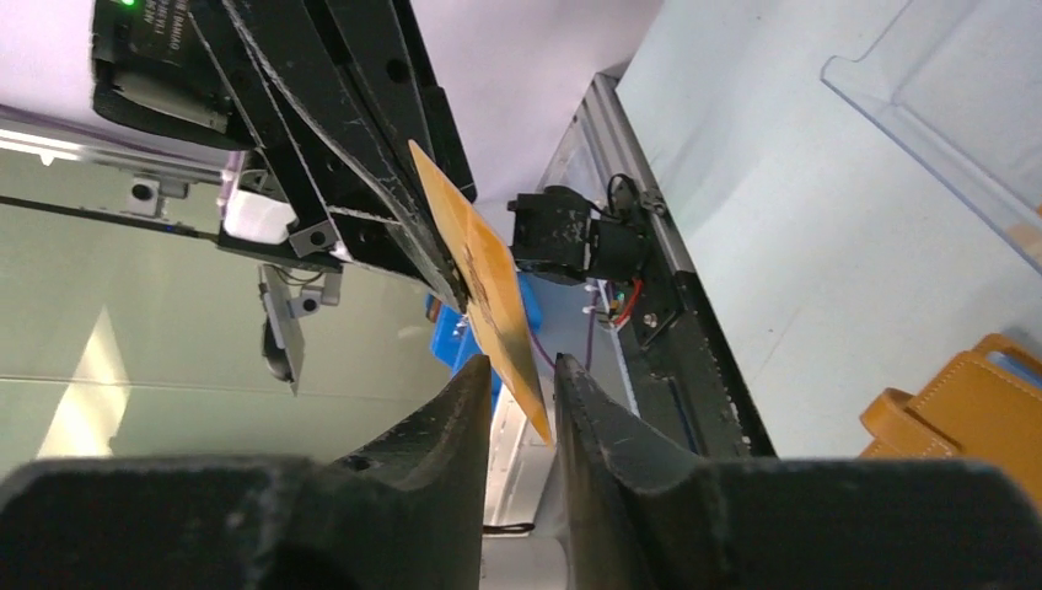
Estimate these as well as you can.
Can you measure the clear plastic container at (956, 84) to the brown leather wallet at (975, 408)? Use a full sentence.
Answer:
Going straight from the clear plastic container at (956, 84) to the brown leather wallet at (975, 408) covers 19.1 cm.
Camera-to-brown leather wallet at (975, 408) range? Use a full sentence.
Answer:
The distance between the lens and the brown leather wallet at (975, 408) is 24.5 cm.
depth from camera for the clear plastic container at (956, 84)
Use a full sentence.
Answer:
The clear plastic container at (956, 84) is at a depth of 30.5 cm.
